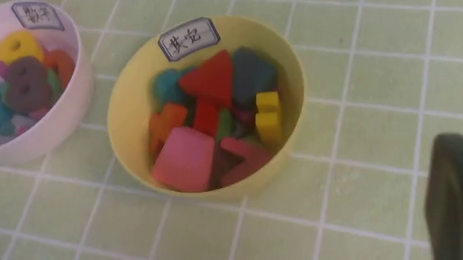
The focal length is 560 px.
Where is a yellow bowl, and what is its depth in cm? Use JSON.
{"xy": [132, 104], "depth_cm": 35.7}
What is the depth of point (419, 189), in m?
0.314
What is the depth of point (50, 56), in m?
0.408
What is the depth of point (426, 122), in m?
0.330
